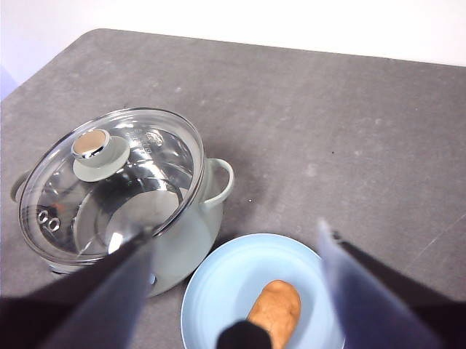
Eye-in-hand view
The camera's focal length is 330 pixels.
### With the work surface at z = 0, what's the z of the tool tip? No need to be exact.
around 315mm

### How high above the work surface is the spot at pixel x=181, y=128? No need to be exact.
around 137mm

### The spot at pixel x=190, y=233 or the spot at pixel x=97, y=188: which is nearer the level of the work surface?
the spot at pixel x=97, y=188

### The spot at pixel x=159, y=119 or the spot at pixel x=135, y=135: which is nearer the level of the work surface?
the spot at pixel x=135, y=135

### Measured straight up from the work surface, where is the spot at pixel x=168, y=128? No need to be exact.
around 127mm

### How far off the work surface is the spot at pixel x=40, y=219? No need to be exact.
around 119mm

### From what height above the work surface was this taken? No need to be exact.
around 436mm

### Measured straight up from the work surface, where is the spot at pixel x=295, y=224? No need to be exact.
around 0mm

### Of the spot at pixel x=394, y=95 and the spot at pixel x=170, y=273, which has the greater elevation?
the spot at pixel x=170, y=273

